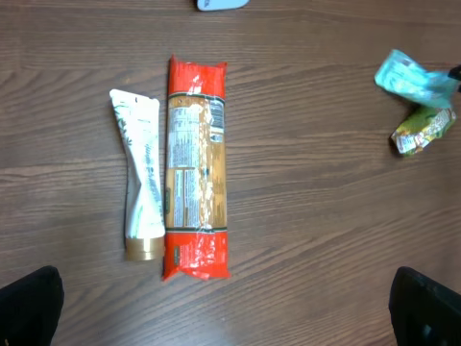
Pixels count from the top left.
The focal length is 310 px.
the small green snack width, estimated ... 5.8 centimeters.
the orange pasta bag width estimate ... 7.9 centimeters.
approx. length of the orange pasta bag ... 28.5 centimeters.
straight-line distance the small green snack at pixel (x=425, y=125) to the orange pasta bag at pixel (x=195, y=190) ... 42.1 centimeters.
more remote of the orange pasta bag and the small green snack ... The small green snack.
